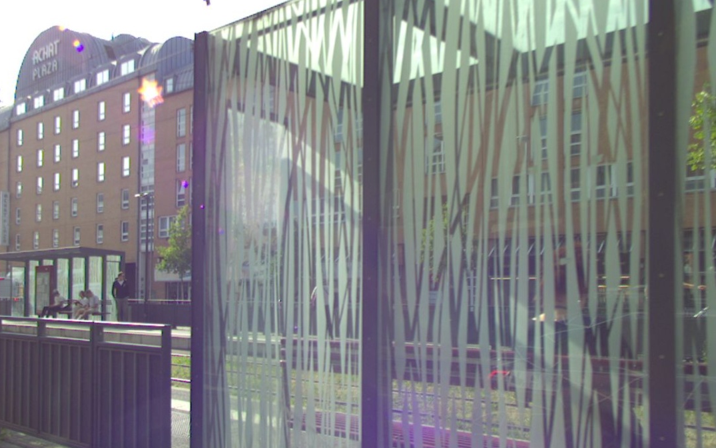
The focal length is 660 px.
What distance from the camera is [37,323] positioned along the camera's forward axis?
4.52 metres

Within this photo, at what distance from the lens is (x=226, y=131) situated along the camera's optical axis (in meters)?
3.85

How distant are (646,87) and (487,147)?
1.95 feet

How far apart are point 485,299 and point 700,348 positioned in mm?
763

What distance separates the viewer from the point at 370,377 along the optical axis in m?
12.0

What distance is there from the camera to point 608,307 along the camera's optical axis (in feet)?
8.74

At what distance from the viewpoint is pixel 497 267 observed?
2860 mm

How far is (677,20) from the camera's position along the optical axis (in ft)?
8.31

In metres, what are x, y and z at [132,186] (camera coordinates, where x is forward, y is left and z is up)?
(55.24, 19.33, 3.23)

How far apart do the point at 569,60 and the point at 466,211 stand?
667mm

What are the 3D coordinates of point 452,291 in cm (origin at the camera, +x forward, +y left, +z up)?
(288, -39, -28)

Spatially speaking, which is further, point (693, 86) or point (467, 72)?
point (467, 72)

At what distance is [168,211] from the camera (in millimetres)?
52001

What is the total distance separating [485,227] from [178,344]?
1504 centimetres

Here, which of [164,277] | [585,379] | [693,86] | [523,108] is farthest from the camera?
[164,277]

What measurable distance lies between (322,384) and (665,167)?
9044 mm

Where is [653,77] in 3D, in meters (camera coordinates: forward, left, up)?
(2.61, -1.03, 0.50)

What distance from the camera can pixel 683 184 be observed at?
2434mm

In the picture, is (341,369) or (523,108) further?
(341,369)

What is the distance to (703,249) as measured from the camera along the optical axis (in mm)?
2412

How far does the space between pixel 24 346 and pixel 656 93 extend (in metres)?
4.24

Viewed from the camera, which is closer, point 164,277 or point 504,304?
point 504,304

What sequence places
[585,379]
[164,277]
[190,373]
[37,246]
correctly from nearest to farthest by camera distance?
[585,379]
[190,373]
[164,277]
[37,246]
